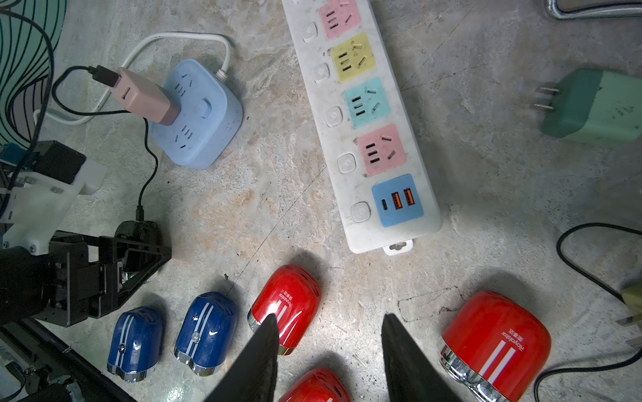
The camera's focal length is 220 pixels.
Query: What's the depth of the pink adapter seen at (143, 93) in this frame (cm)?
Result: 21.6 cm
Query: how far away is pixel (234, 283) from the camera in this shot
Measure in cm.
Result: 25.7 cm
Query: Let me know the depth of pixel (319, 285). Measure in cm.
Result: 22.9 cm
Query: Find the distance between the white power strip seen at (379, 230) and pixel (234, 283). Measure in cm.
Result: 17.6 cm
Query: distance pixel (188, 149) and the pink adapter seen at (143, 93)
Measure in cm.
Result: 5.8 cm
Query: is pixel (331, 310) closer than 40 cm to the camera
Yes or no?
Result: yes
